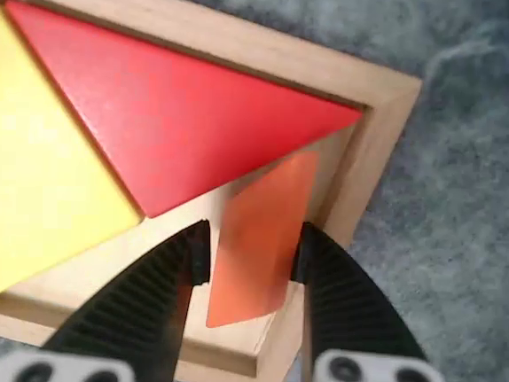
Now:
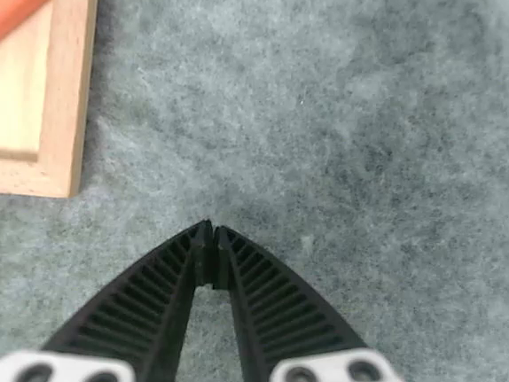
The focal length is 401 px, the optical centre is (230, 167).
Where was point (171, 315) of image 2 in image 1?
on the gripper
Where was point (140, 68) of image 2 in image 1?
hidden
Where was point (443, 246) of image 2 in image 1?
out of view
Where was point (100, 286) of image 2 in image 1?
out of view
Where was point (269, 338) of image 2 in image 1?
on the gripper
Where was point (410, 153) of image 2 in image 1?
out of view
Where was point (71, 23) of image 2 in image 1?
hidden
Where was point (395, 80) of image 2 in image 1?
out of view
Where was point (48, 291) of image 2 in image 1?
out of view
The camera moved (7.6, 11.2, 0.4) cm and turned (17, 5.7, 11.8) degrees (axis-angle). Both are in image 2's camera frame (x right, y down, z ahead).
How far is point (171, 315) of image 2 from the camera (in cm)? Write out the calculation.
Match in image 1: it moves with the camera, so can't triangulate
Depth by eye ≈ 8.9 cm
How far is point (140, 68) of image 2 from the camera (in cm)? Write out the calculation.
Match in image 1: hidden, so can't triangulate
Depth by eye ≈ 12.9 cm
